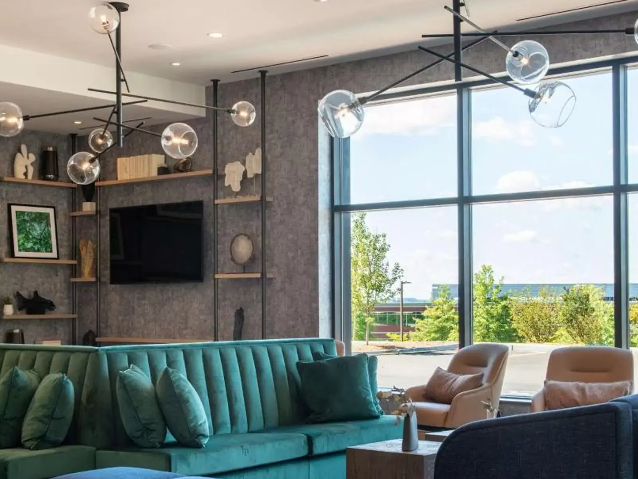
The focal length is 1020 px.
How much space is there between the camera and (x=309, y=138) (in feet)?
28.8

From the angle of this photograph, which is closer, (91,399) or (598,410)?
(598,410)

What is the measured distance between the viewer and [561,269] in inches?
303

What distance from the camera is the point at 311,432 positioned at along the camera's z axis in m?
5.68

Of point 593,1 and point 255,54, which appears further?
point 255,54

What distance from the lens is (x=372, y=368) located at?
643cm

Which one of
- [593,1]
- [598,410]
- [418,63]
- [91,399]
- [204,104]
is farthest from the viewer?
[204,104]

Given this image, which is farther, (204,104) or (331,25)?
(204,104)

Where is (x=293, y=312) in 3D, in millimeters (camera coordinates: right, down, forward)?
(-225, 631, 8815)

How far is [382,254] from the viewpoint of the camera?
8.75 metres

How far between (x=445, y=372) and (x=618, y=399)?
420 cm

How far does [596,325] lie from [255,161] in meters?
3.29

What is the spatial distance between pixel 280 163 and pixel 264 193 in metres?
0.30

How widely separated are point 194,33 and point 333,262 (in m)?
2.34

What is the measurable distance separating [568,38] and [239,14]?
7.85 feet

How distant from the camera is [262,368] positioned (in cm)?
607

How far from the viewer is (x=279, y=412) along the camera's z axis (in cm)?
605

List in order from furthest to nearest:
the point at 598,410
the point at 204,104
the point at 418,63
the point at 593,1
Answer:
the point at 204,104
the point at 418,63
the point at 593,1
the point at 598,410

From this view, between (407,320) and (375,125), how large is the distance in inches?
67.2

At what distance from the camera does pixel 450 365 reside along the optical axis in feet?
24.6

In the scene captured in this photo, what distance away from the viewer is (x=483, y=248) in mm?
8144

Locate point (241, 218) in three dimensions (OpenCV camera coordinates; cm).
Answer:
(-70, -18, 920)

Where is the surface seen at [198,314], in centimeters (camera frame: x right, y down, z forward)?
(-113, 71, 951)
